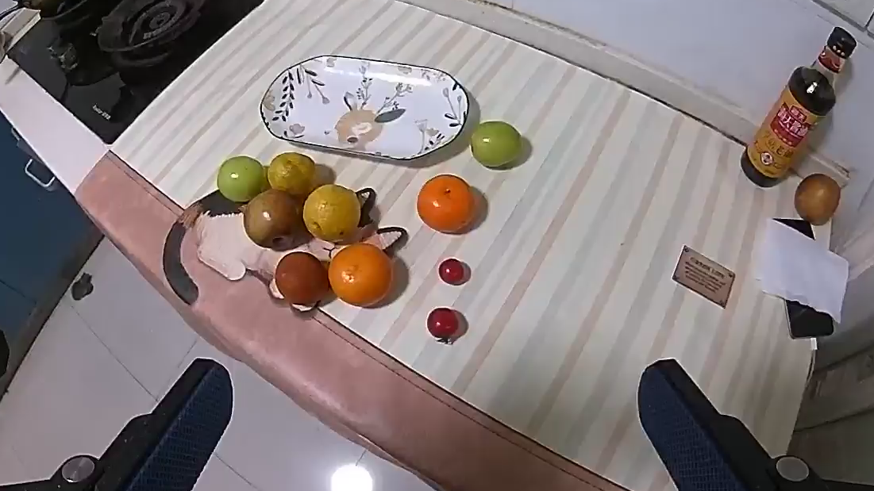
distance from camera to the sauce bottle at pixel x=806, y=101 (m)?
roughly 0.42 m

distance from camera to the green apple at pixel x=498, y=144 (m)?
roughly 0.55 m

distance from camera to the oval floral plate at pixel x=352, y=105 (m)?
roughly 0.64 m

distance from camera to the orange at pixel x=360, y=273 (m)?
roughly 0.47 m

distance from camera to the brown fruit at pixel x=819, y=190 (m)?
roughly 0.49 m

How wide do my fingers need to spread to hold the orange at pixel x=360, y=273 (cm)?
roughly 7 cm

